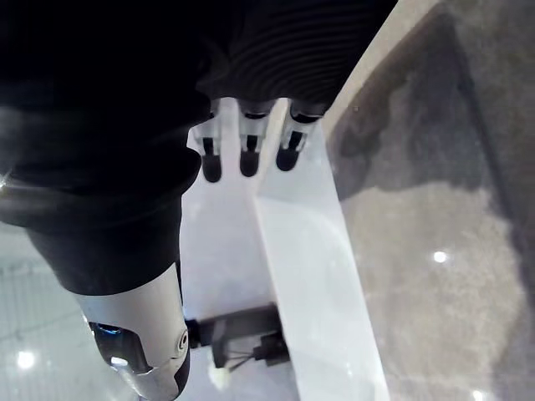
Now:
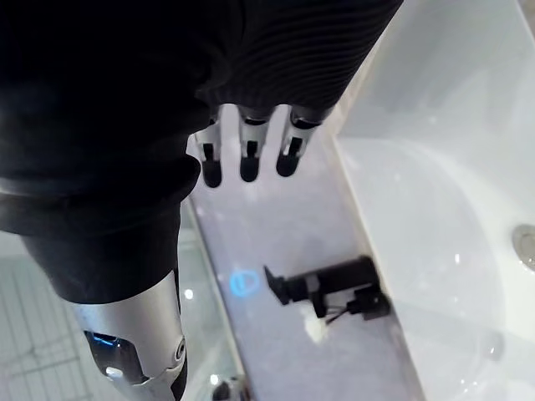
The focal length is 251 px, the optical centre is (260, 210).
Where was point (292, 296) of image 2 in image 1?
[200, 341]
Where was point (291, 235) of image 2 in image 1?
[208, 276]
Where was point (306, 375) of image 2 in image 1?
out of view
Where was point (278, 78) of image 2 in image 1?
on the gripper
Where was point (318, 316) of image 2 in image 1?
[217, 366]
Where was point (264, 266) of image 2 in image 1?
hidden
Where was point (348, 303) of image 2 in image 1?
[254, 349]
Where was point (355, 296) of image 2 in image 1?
[261, 341]
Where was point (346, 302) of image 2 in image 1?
[253, 347]
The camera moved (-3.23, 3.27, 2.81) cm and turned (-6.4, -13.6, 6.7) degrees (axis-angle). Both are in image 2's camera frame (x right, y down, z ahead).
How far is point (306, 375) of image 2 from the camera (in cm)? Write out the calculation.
Same point in image 1: out of view, so can't triangulate
Depth ≈ 52.8 cm
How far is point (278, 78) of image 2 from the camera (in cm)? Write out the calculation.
Same point in image 1: it moves with the camera, so can't triangulate
Depth ≈ 8.4 cm
